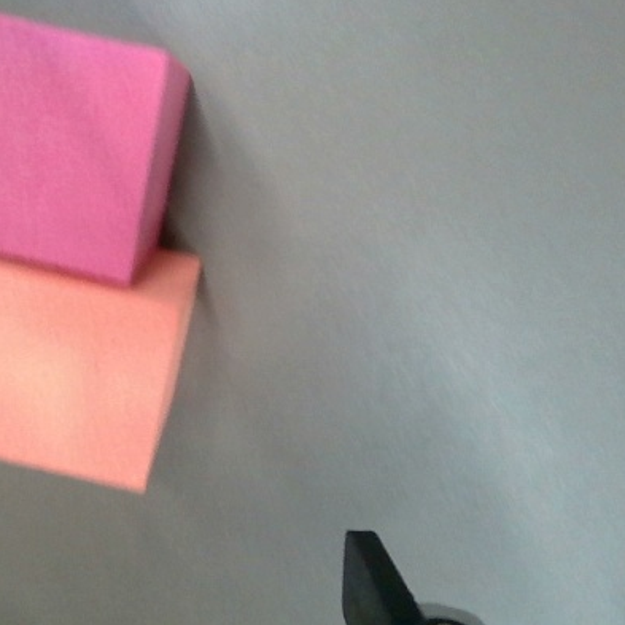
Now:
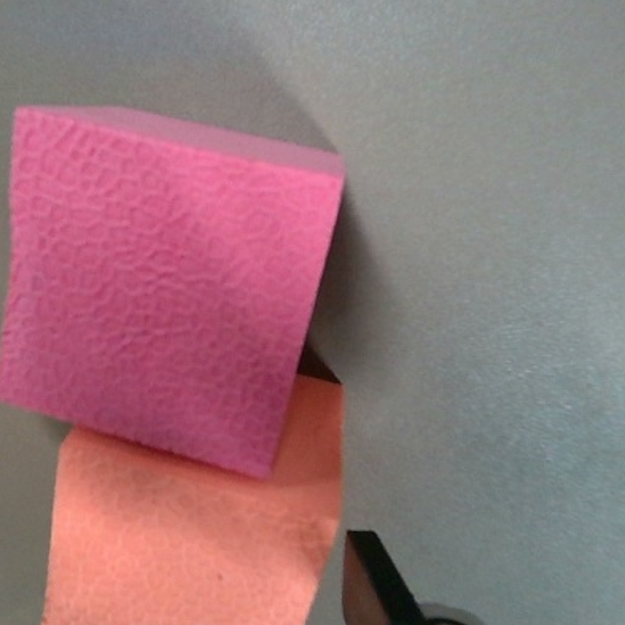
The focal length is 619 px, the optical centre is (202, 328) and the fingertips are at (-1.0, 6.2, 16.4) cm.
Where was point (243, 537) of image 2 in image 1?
[114, 333]
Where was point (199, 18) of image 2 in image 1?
out of view
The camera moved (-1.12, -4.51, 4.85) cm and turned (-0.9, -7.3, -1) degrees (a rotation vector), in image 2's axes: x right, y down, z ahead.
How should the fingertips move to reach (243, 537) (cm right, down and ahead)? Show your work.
Same point in image 1: (114, 333)
Lens distortion: small
Corrected for the turn = (114, 333) rotated by (0.9, 7.3, 1) degrees = (193, 322)
Parallax in y = 322 − 537 = -215 px
Pixels from centre = 322 − 328 = -6 px
Depth = (focal length × move down − pixels from centre × move ahead) / parallax = (619 × (-4.51) − (-6) × 4.85) / (-215) = (-2791.69 − (-29.1)) / (-215) = -2762.59 / (-215) = 12.8 cm
Right of the camera = (x − centre x) × depth / focal length = (243 − 202) × 12.8 / 619 = 0.8 cm
Down from the camera = (y − centre y) × depth / focal length = (537 − 328) × 12.8 / 619 = 4.3 cm
From the fingertips = (right, down, depth) − fingertips = (0.8, 4.3, 12.8) − (-1.0, 6.2, 16.4) = (1.8, -1.9, -3.6) cm
If I closed now, would that point be between the fingertips? no
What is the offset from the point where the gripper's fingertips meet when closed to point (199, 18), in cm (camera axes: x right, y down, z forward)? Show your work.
Same point in image 1: out of view, so can't triangulate
Depth by eye ≈ 15.2 cm
Right of the camera = (x − centre x) × depth / focal length = (199 − 202) × 15.2 / 619 = -0.1 cm
Down from the camera = (y − centre y) × depth / focal length = (18 − 328) × 15.2 / 619 = -7.6 cm
From the fingertips = (right, down, depth) − fingertips = (-0.1, -7.6, 15.2) − (-1.0, 6.2, 16.4) = (0.9, -13.8, -1.2) cm
If I closed now, would that point be between the fingertips? no
